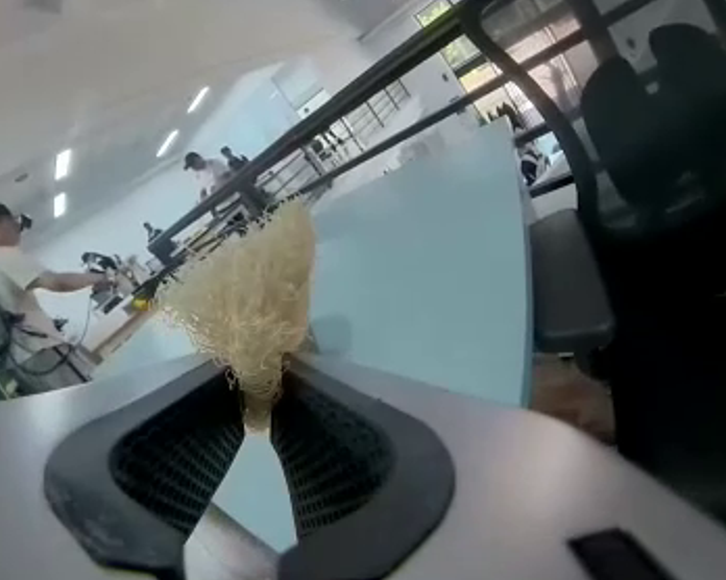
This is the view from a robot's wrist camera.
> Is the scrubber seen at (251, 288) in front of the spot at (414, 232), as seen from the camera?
Yes.
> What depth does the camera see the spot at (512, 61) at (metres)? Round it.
0.49
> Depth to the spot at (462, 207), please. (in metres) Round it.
0.45
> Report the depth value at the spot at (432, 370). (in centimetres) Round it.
27
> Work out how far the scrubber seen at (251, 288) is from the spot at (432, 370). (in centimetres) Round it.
21
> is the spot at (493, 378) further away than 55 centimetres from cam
No.
